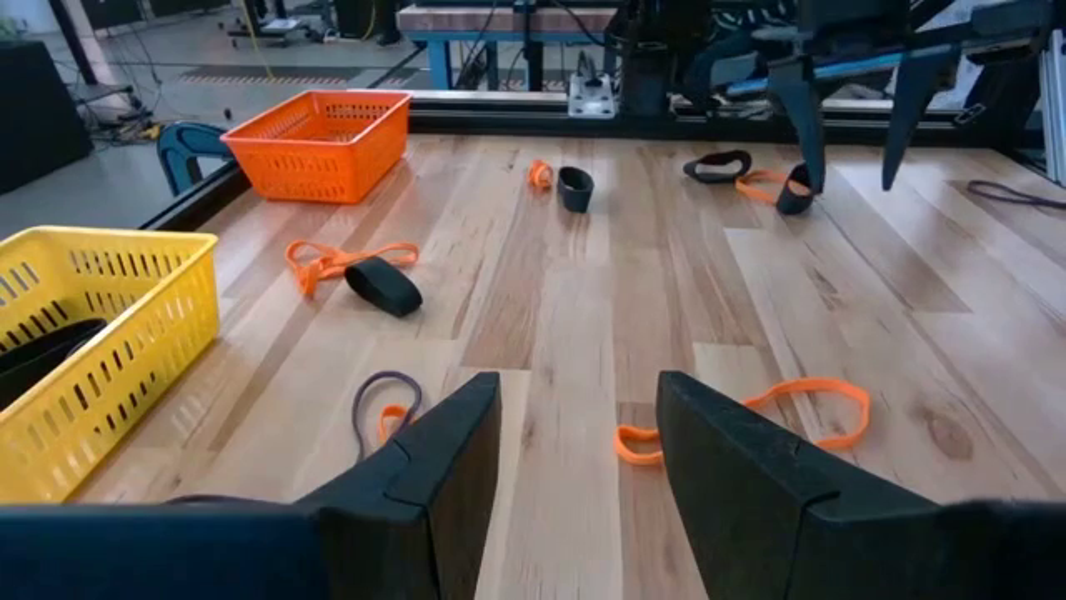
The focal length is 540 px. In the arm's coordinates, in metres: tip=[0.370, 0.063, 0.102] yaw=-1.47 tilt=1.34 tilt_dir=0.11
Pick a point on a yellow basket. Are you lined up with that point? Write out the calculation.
Yellow basket: pixel (130, 277)
Spot straight below the gripper: below the image
Gap right in the image ≈ -0.241 m
Gap up in the image ≈ 0.178 m
Image right, in the arm's axes = (cos(yaw), sin(yaw)) = (cos(-1.47), sin(-1.47)) = (0.101, -0.995)
Image up, in the arm's axes = (-sin(yaw), cos(yaw)) = (0.995, 0.101)
Move = gap right · image right + gap up · image up = -0.241 · (0.101, -0.995) + 0.178 · (0.995, 0.101) = (0.153, 0.258) m
Goal = tip + move = (0.370, 0.063) + (0.153, 0.258) = (0.523, 0.321) m
Length of the move = √(0.153² + 0.258²) = 0.300 m
Lined up (within 0.02 m)? 0.300 ≥ 0.02, so no
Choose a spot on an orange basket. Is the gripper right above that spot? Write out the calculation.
Orange basket: pixel (317, 150)
Spot straight below the gripper: below the image
Gap right in the image ≈ -0.185 m
Gap up in the image ≈ 0.337 m
Image right, in the arm's axes = (cos(yaw), sin(yaw)) = (cos(-1.47), sin(-1.47)) = (0.101, -0.995)
Image up, in the arm's axes = (-sin(yaw), cos(yaw)) = (0.995, 0.101)
Move = gap right · image right + gap up · image up = -0.185 · (0.101, -0.995) + 0.337 · (0.995, 0.101) = (0.317, 0.218) m
Goal = tip + move = (0.370, 0.063) + (0.317, 0.218) = (0.687, 0.281) m
Length of the move = √(0.317² + 0.218²) = 0.385 m
Lined up (within 0.02 m)? 0.385 ≥ 0.02, so no
